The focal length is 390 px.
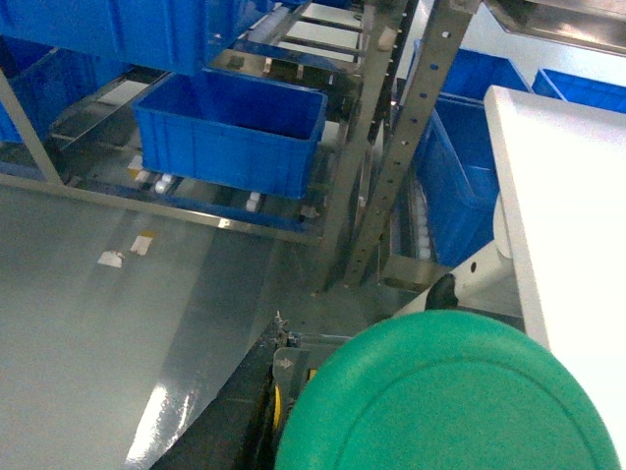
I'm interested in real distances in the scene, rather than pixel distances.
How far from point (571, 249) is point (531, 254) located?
43 mm

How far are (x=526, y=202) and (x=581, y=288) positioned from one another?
10.0cm

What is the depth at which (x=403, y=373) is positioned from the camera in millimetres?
63

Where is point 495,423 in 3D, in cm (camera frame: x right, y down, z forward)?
(2.8, 2.9, 5.9)

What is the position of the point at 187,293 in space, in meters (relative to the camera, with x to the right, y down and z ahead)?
(-0.346, 0.161, 1.086)

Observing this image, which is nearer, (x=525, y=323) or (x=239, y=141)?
(x=525, y=323)

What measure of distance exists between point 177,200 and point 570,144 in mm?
791

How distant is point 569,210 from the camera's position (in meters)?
0.383

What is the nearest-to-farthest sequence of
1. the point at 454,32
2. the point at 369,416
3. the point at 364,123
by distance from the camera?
1. the point at 369,416
2. the point at 454,32
3. the point at 364,123

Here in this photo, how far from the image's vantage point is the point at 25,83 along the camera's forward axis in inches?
30.72

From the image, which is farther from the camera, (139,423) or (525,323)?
(139,423)

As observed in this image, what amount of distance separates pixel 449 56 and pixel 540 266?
407 mm

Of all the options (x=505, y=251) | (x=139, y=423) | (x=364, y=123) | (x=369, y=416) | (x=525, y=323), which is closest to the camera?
(x=369, y=416)

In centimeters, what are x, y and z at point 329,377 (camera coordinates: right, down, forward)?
(0.3, 2.3, 6.4)

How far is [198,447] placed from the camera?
63 millimetres

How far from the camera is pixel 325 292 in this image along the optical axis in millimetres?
1148

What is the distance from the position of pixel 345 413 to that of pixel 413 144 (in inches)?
28.72

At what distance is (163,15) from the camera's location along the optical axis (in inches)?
17.63

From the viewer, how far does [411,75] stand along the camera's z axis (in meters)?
0.692

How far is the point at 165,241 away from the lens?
3.903 ft

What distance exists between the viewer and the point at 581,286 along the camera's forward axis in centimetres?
32.3

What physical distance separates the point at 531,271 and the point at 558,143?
0.211 meters

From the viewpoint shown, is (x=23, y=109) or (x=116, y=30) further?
(x=23, y=109)
